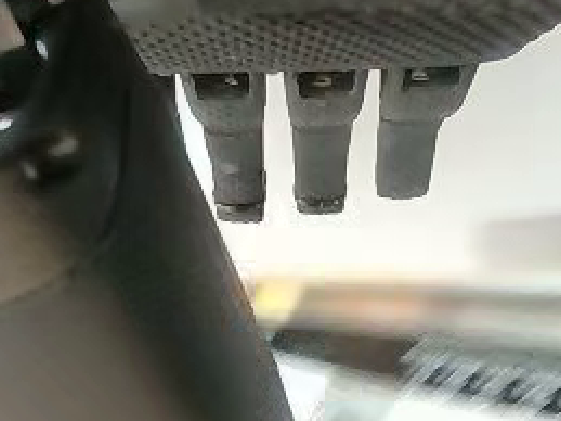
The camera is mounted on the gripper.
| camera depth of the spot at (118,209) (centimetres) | 6.1 |
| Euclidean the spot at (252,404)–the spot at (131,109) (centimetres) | 4.0 |
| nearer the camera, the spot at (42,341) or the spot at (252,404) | spot at (42,341) |
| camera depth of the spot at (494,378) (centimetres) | 26.0 |
